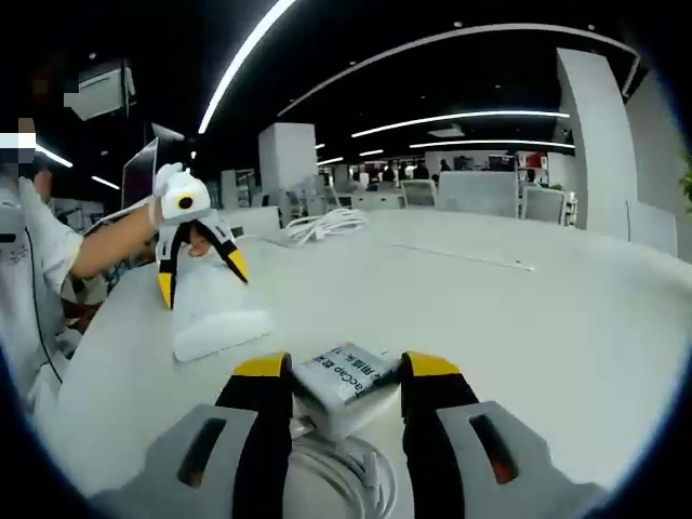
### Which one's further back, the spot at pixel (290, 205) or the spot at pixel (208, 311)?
spot at pixel (290, 205)

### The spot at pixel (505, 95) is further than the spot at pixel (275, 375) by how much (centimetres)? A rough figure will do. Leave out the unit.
237

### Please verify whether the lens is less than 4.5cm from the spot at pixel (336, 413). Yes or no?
no

